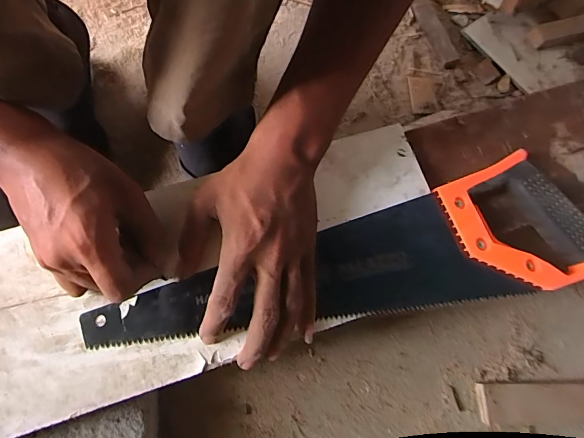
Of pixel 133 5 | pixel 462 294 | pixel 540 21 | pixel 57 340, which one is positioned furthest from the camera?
pixel 540 21

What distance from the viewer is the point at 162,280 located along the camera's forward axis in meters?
0.30

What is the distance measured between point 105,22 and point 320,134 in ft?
1.26

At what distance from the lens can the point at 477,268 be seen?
34.0cm

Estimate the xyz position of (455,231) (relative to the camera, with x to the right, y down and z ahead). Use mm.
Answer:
(137, 11, 345)

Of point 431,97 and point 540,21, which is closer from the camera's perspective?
point 431,97

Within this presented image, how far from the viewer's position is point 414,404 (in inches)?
15.58

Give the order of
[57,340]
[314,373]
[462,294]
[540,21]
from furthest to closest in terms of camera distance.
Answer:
[540,21]
[314,373]
[462,294]
[57,340]

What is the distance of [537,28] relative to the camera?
0.54 meters

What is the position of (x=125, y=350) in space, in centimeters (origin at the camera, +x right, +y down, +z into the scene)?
(-12.4, 9.7, 27.9)

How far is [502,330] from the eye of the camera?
42.9 cm

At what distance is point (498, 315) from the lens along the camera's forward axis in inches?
17.05

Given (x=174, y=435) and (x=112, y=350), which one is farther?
(x=174, y=435)

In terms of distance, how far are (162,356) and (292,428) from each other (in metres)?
0.16

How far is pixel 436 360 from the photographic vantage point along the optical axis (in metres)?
0.41

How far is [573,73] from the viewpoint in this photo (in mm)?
538

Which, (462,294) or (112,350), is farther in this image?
(462,294)

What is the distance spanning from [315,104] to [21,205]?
209mm

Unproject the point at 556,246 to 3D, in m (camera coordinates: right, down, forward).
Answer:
(0.229, 0.024, 0.364)

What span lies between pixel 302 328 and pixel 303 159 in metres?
0.12

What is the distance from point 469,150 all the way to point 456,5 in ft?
0.98

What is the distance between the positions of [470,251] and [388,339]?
5.04 inches

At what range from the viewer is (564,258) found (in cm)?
36.2
